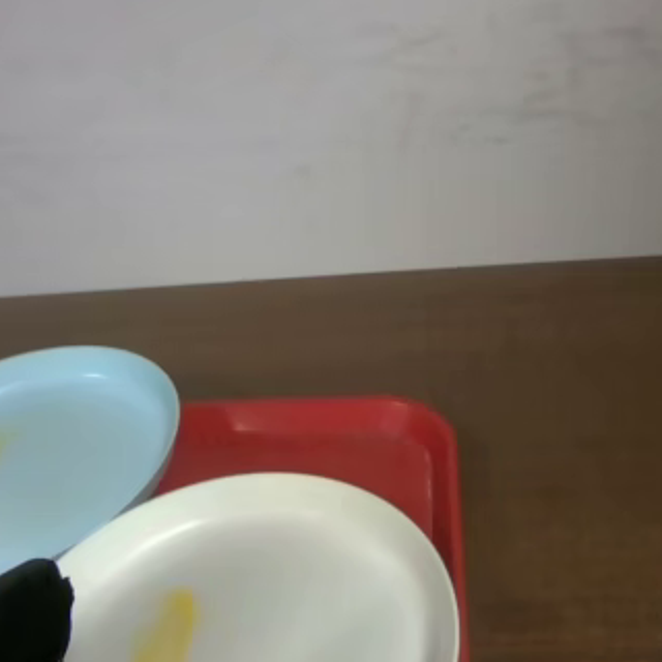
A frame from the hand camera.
Prompt: Would the gripper still be short of the white plate at (265, 590) after advancing 30cm in the direction it points? (yes/no)
Response: no

Prompt: Would the gripper still be short of the back mint-blue plate at (9, 468) after advancing 40cm in the direction it points? (yes/no)
Response: no

Prompt: Find the left/right offset of the white plate at (265, 590) relative to the tips of the gripper.
Response: left by 5.5cm

Prompt: Which way to the back mint-blue plate at (9, 468) from the tool tip, left or right?
Response: left

